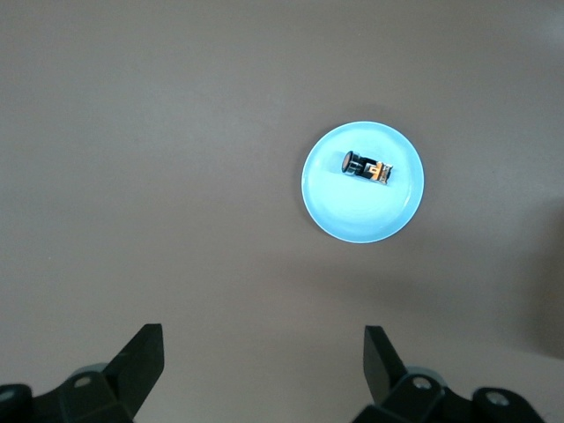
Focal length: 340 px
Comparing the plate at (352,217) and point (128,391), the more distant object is the plate at (352,217).
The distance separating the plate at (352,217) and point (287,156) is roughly 14.2cm.
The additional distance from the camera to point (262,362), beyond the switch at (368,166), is 8.7cm.
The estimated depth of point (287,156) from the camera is 54.3cm.
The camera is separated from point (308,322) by 57.3cm.
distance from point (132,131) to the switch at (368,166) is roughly 38.0cm
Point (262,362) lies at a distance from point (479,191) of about 45.5cm.
